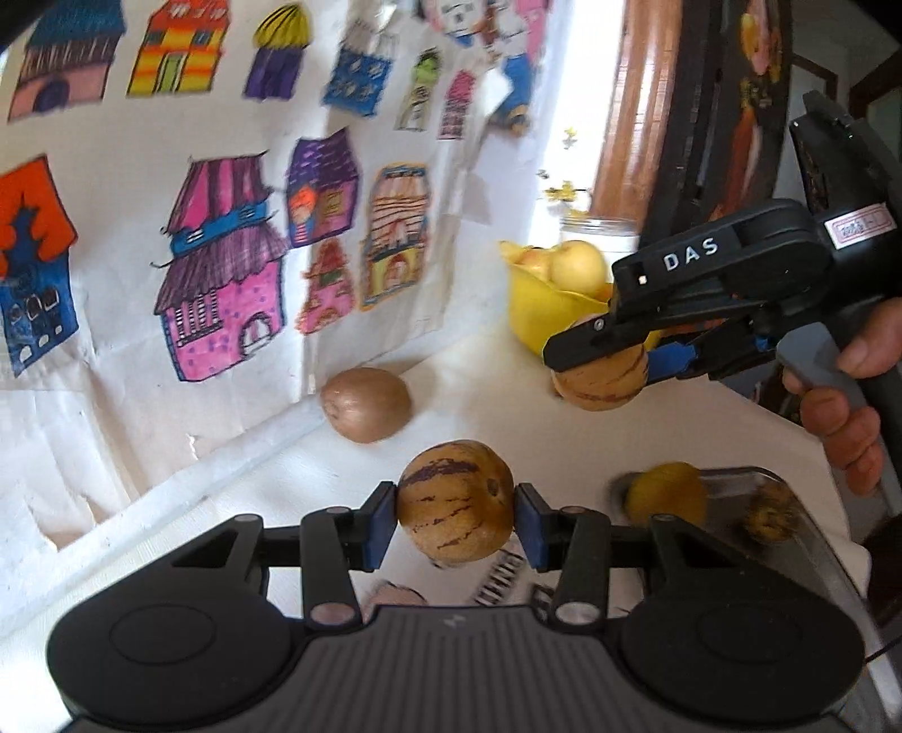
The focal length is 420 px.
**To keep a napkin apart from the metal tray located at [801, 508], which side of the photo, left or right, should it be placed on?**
left

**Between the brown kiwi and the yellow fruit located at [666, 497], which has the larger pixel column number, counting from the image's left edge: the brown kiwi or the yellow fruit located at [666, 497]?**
the yellow fruit

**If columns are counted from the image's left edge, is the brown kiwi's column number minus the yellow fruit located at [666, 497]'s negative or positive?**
negative

